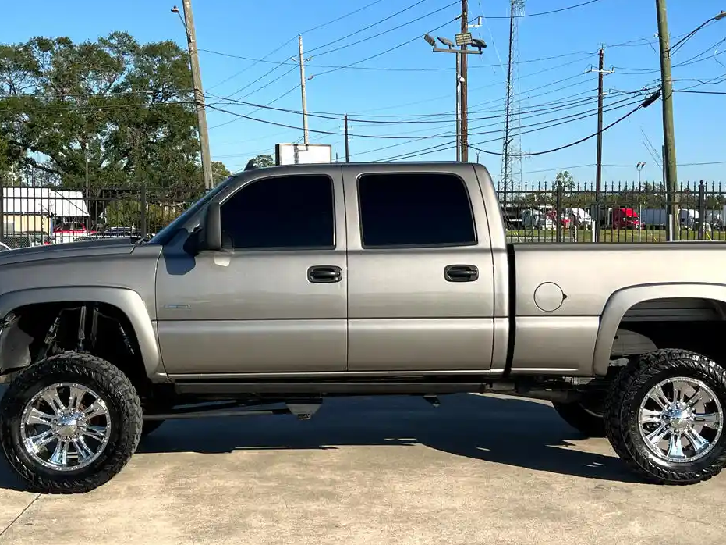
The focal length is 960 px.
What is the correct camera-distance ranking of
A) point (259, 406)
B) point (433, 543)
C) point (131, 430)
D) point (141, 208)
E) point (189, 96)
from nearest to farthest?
point (433, 543) < point (131, 430) < point (259, 406) < point (141, 208) < point (189, 96)

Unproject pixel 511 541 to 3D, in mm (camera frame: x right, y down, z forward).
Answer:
(778, 1409, 5056)

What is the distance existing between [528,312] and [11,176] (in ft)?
191

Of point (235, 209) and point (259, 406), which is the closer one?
point (235, 209)

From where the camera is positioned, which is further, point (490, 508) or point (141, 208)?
point (141, 208)

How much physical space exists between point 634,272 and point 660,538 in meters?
1.70

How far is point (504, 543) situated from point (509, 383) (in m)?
1.48

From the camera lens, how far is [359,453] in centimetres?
707

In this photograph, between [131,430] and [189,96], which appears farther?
[189,96]

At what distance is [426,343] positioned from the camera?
5.99 m

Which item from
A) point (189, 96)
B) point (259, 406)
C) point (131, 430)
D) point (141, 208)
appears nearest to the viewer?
point (131, 430)

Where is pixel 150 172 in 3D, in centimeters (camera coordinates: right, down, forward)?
(-1327, -620, 5971)

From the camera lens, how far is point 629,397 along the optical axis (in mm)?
6058

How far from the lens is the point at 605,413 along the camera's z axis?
6154 millimetres

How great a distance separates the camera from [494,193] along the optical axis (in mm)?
6231

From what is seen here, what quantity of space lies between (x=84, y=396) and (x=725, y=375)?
405cm

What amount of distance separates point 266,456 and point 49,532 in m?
2.00

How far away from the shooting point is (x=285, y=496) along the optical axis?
5927mm

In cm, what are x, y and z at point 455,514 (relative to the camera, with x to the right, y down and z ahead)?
(53, 139, 553)

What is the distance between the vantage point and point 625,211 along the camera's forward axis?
15.9m

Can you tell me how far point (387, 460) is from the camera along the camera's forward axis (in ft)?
22.5

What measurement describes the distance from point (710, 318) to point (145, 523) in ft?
12.4

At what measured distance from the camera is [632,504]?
5741mm
